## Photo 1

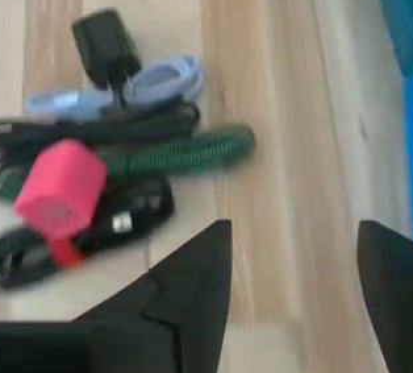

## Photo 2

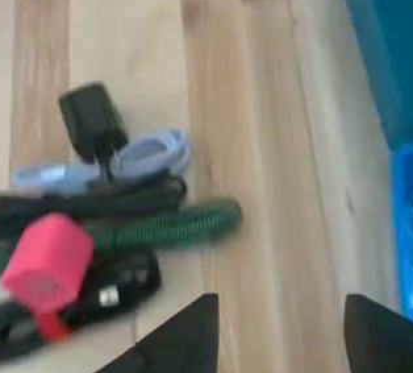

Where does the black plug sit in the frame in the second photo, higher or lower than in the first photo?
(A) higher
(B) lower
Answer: (B)
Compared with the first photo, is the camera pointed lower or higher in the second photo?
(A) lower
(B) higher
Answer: (B)
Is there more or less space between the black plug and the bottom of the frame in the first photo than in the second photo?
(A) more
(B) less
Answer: (A)
